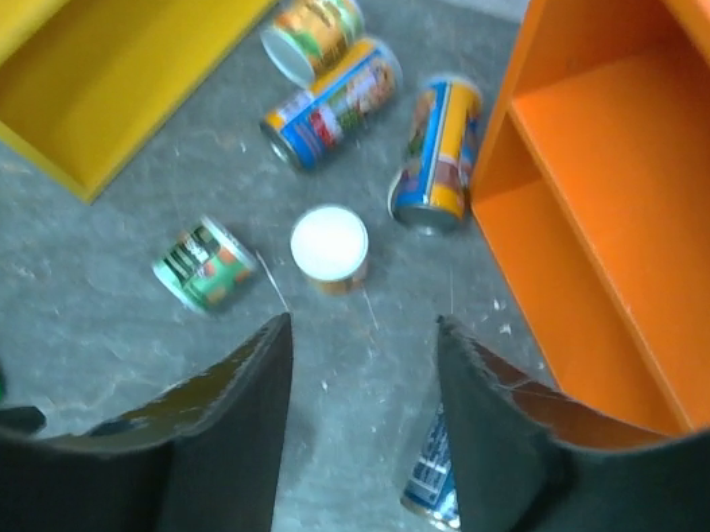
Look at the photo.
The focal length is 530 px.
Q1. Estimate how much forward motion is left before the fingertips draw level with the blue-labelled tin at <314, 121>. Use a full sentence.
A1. Moving straight along its axis, the tool tip reaches the level of the blue-labelled tin at <314, 121> after 34.7 cm.

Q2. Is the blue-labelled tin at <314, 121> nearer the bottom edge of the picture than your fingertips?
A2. No.

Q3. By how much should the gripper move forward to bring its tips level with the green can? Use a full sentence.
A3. Depth-wise, along the approach, the green can lies in front of the fingers by 21.7 cm.

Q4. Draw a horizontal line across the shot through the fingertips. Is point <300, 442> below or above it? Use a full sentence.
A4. In the shot, point <300, 442> is below the fingertips.

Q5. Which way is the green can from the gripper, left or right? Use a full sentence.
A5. Horizontally, the green can is offset from the gripper to the left.

